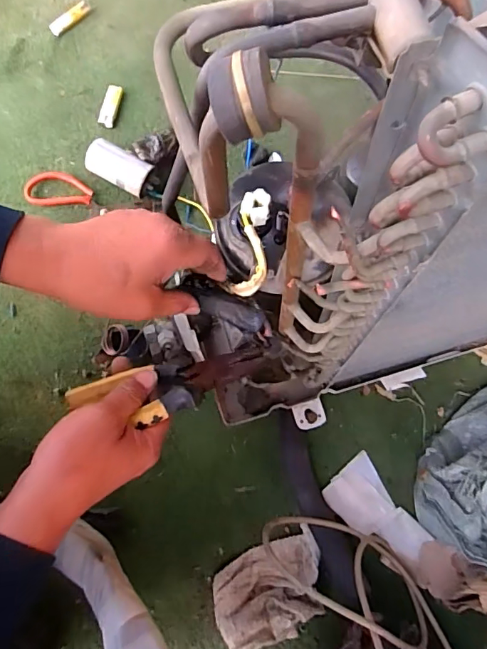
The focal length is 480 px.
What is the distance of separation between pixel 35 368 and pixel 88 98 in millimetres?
441

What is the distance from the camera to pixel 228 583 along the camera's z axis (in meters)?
0.577

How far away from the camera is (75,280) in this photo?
13.85 inches

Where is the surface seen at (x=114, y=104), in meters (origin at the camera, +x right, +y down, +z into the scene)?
(-0.201, -0.344, 0.746)

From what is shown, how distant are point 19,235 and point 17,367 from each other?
368 millimetres

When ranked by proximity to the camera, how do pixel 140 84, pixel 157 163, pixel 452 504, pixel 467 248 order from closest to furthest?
pixel 467 248
pixel 452 504
pixel 157 163
pixel 140 84

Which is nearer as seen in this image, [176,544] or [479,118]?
[479,118]

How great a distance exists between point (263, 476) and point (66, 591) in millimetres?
270

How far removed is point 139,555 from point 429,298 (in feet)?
1.519

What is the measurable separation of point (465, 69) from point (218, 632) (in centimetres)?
61.9

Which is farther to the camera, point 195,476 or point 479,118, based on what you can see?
point 195,476

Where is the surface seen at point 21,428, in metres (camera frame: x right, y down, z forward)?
(-0.294, 0.137, 0.633)

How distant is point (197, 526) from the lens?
60.2cm

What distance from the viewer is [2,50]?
2.707 feet

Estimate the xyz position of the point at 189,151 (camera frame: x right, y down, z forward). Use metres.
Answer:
(-0.032, -0.101, 0.279)

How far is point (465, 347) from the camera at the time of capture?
626 mm

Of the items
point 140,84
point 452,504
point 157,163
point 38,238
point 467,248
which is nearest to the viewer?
point 467,248

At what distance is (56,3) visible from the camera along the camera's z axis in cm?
84.7

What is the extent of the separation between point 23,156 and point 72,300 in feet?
1.601

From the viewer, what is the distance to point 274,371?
1.569ft

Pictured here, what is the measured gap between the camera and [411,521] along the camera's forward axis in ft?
1.970

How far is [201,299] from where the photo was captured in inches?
16.92

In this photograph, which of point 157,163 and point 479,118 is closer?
point 479,118
